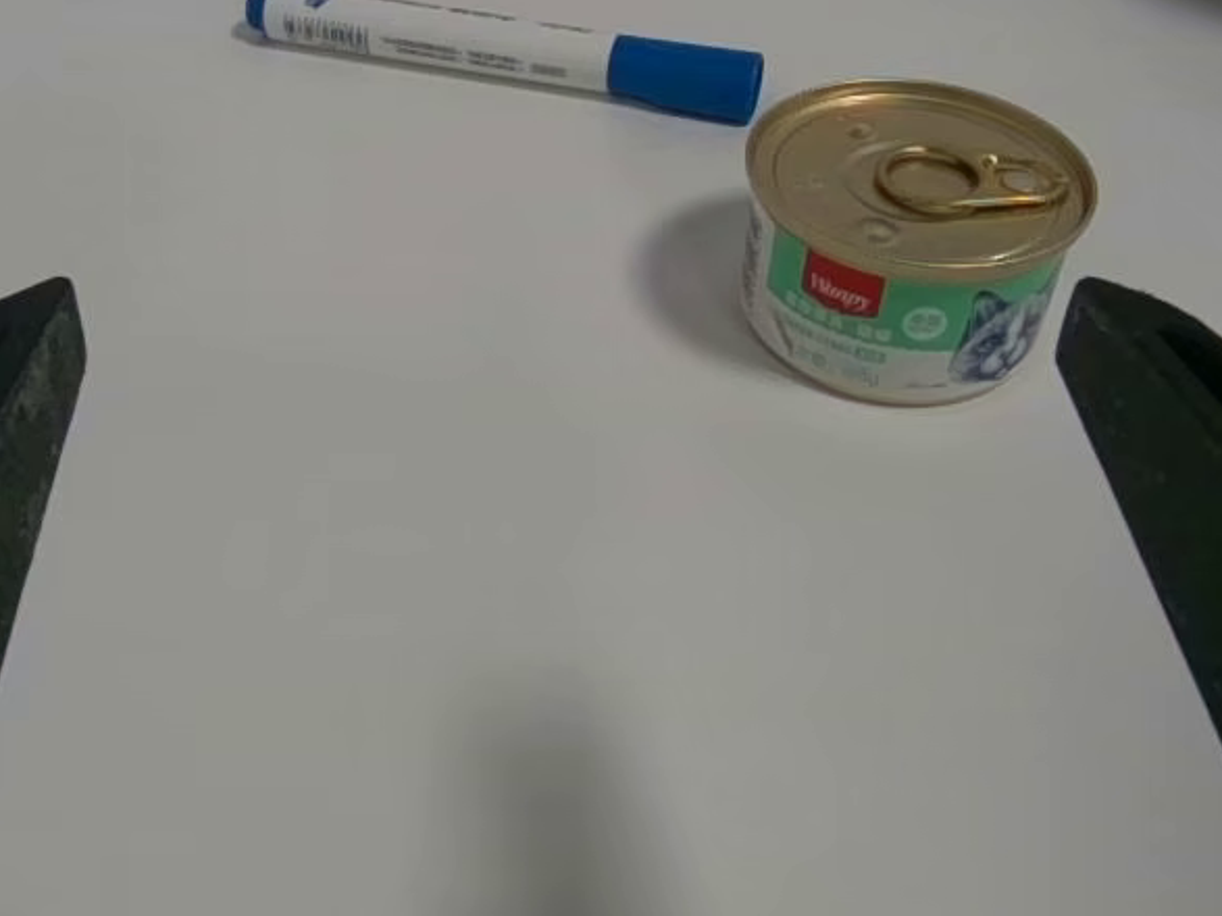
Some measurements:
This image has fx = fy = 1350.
Q1. I need the width of the gold-lidded tin. [cm]
A1. 5.7

